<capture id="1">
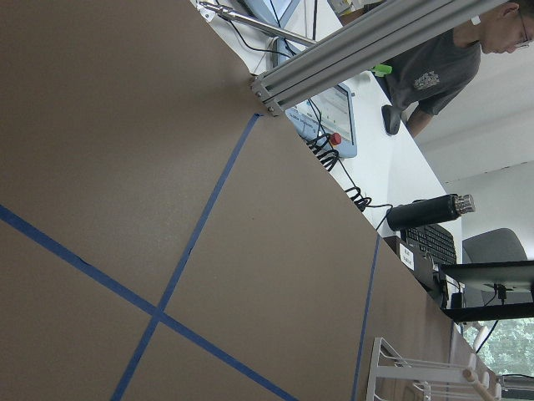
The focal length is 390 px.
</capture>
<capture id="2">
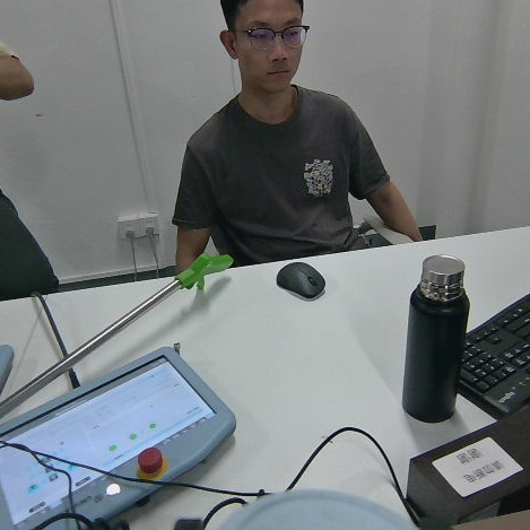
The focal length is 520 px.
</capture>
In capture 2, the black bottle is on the right.
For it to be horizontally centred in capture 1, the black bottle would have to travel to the left.
